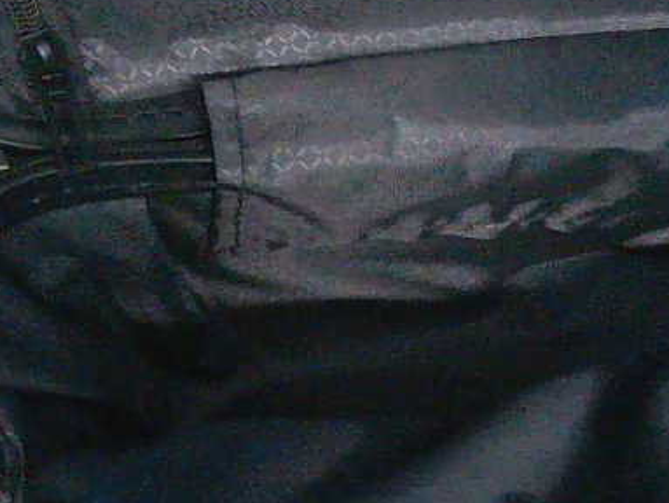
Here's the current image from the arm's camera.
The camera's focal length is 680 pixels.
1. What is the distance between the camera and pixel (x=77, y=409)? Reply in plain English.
It's 7.0 inches away.
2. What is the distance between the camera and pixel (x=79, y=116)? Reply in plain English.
It's 7.0 inches away.
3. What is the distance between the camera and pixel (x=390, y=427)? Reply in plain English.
It's 9.4 inches away.
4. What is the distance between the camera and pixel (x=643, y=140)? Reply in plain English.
It's 8.4 inches away.
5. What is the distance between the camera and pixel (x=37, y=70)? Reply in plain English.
It's 6.9 inches away.
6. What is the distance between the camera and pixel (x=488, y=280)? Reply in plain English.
It's 10.6 inches away.
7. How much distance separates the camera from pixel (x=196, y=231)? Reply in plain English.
I'd say 7.8 inches.
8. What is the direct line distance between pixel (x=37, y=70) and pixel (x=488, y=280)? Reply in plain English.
It comes to 6.9 inches.
